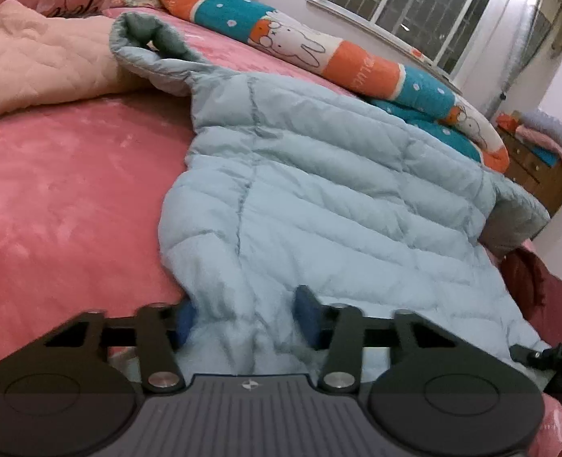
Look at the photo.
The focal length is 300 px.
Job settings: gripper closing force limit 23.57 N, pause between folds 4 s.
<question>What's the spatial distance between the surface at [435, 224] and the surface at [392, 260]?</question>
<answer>Approx. 84 millimeters.</answer>
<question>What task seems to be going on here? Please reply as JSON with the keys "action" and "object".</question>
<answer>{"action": "handling or folding", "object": "light blue quilted garment"}</answer>
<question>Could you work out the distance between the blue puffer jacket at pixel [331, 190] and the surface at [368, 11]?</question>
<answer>Approx. 2524 millimeters.</answer>
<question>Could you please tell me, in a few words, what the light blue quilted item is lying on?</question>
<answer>A bed with a reddish-pink sheet</answer>
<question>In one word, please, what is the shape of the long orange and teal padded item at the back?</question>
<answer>Cylindrical</answer>
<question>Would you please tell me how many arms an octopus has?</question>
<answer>An octopus has eight arms.</answer>
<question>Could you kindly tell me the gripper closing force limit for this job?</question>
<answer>The gripper closing force limit is 23.57 N.</answer>
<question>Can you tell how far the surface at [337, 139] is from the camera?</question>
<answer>Approx. 229 millimeters.</answer>
